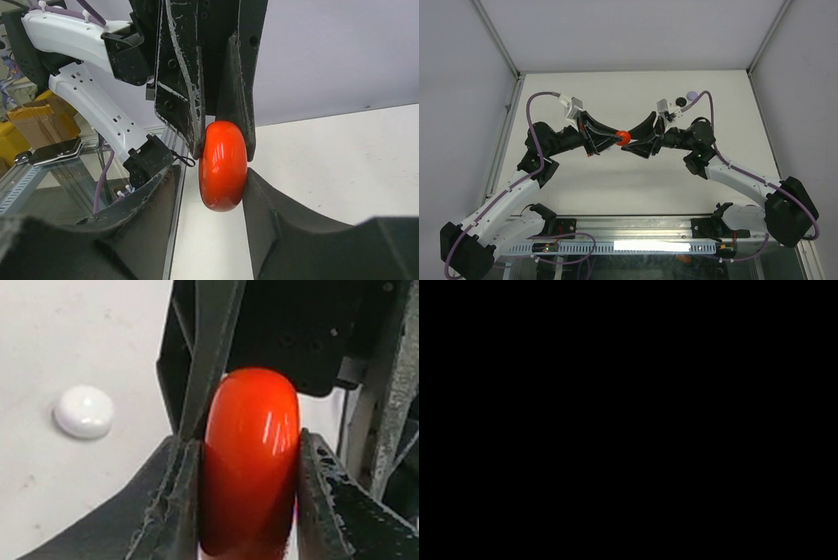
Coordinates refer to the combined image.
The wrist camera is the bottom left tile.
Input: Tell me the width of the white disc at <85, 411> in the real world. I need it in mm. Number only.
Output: 50
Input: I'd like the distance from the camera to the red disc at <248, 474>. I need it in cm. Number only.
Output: 13.1
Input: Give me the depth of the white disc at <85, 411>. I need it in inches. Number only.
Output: 21.3
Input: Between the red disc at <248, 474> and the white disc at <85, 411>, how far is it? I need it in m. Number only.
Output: 0.432
